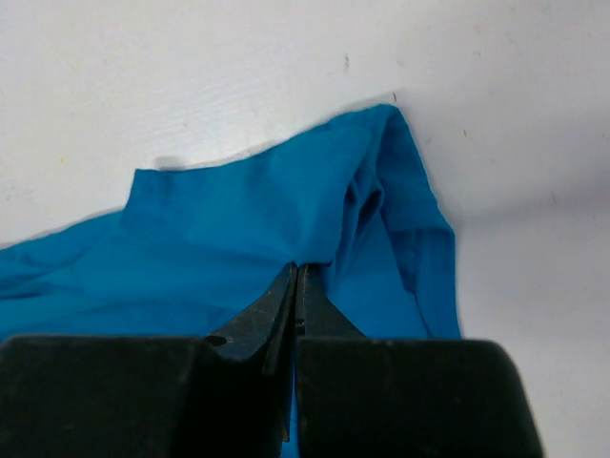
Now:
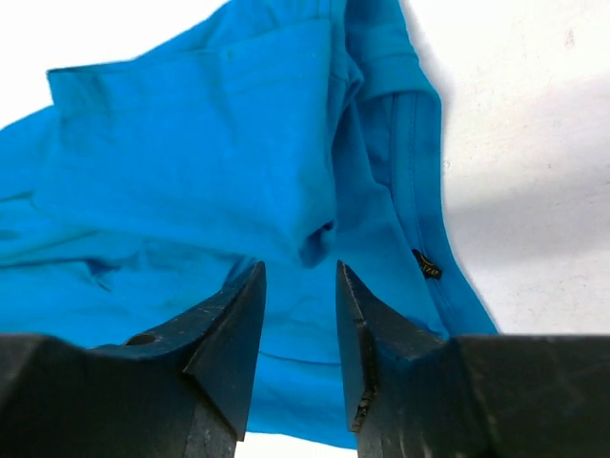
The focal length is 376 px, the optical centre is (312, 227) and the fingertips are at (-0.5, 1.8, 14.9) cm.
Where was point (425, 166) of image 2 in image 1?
[443, 280]
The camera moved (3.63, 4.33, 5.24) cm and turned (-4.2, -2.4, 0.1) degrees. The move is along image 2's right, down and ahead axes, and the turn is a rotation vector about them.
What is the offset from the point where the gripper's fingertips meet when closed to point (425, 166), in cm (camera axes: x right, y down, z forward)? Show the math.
Same point in image 1: (443, 280)
Lens distortion: small
With the camera's turn undone = (443, 280) rotated by (4.2, 2.4, -0.1) degrees = (460, 252)
Disparity in y = 252 - 166 = 86 px
Pixels from centre = 252 - 227 = 25 px
Depth = (focal length × move down - pixels from centre × move ahead) / disparity = (376 × 4.33 - 25 × 5.24) / 86 = (1628.08 - 131) / 86 = 1497.08 / 86 = 17.4 cm
Right of the camera = (x - centre x) × depth / focal length = (425 - 312) × 17.4 / 376 = 5.2 cm
Down from the camera = (y - centre y) × depth / focal length = (166 - 227) × 17.4 / 376 = -2.8 cm
Offset = (right, down, depth) - fingertips = (5.2, -2.8, 17.4) - (-0.5, 1.8, 14.9) = (5.7, -4.6, 2.5) cm
Between the fingers? no
